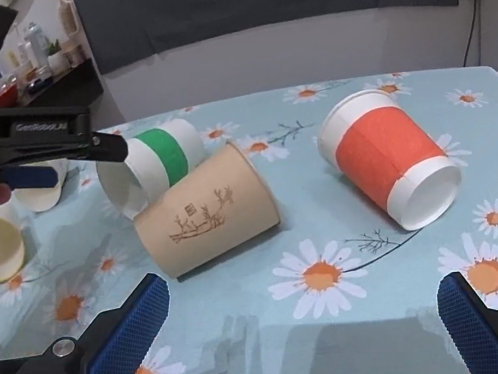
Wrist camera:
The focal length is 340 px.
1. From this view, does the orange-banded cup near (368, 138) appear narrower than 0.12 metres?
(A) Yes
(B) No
A
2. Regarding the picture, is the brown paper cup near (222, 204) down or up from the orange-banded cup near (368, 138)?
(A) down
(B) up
A
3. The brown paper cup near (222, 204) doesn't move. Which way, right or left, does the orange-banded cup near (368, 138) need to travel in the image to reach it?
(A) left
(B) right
A
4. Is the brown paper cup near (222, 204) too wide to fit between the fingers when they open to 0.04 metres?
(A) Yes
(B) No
A
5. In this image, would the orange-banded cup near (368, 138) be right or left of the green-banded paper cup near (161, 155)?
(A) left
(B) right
B
